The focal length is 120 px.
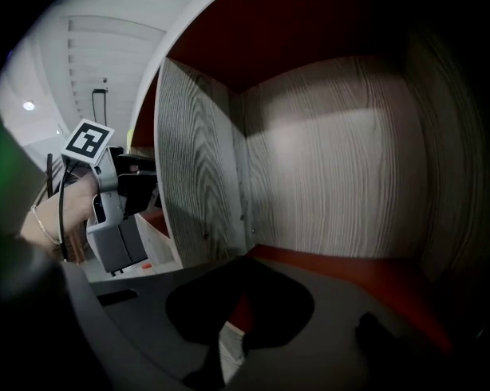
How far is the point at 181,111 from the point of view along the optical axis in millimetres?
99

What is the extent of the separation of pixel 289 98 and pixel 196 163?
14.7cm

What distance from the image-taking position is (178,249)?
97 mm

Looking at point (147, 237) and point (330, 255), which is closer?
point (330, 255)

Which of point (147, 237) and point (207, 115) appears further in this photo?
point (147, 237)

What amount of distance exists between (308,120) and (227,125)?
10.6 cm

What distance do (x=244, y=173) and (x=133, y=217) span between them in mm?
758

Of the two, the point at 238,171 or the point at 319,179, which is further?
the point at 238,171

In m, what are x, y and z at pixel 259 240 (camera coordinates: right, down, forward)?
(0.025, 0.078, 0.197)

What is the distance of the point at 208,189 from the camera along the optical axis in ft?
0.417

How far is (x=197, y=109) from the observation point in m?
0.114

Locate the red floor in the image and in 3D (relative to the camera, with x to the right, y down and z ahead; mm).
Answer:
(345,269), at (118, 86, 102)

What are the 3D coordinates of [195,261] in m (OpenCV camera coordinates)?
(-0.051, 0.068, 0.108)

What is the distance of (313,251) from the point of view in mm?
147

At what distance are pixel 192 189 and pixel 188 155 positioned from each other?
0.034 metres

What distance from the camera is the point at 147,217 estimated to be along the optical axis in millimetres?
234

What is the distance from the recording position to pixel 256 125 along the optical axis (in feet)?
0.546

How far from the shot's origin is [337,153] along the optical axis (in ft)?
0.376
